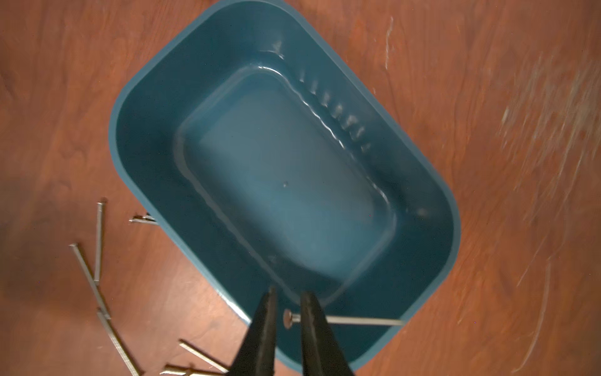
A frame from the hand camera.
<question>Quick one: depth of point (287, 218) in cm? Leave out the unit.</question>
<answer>20.9</answer>
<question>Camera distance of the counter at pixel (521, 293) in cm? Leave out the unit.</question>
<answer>22.3</answer>
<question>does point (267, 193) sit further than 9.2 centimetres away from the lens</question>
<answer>yes</answer>
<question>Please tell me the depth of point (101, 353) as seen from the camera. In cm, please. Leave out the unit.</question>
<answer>20.0</answer>
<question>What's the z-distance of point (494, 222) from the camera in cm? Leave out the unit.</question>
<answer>22.3</answer>
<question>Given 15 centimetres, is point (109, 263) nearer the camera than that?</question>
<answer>no</answer>
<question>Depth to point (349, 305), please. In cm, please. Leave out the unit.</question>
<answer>19.5</answer>
